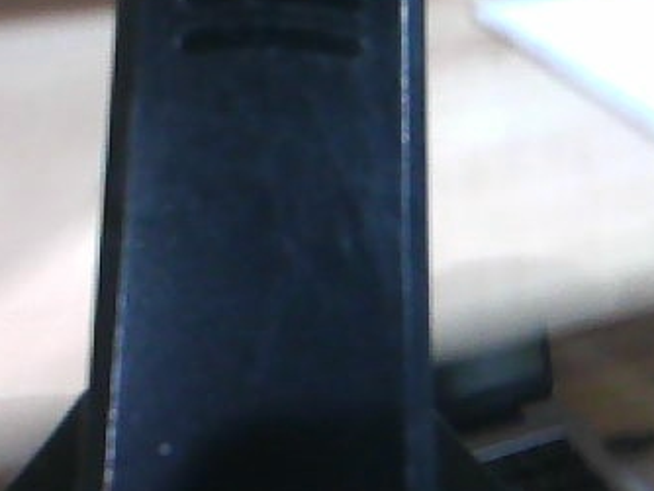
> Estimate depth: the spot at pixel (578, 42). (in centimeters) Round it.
38 centimeters
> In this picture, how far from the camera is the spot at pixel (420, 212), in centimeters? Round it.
9 centimeters
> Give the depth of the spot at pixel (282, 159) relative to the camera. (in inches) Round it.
4 inches
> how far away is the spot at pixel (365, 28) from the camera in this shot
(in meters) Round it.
0.10 meters
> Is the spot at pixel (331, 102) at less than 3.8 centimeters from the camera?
no
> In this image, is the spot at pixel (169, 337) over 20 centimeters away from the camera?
no
